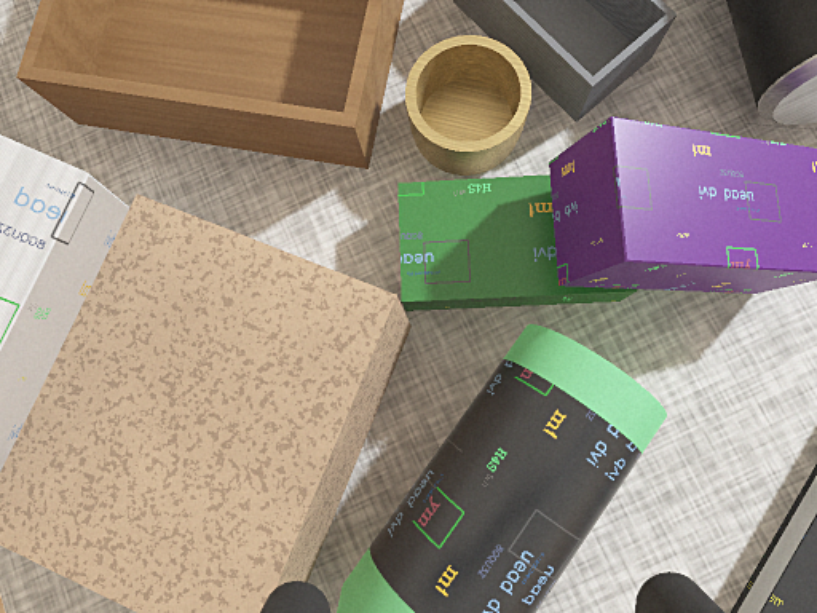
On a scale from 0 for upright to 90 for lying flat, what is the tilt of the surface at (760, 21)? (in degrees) 8
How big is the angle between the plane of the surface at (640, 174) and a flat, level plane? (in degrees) 23
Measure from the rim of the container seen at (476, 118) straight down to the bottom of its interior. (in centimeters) 2.3
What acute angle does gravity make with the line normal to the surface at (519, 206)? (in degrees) 0
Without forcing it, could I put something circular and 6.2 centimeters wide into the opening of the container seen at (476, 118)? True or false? false
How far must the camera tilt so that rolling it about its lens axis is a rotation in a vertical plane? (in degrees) 80
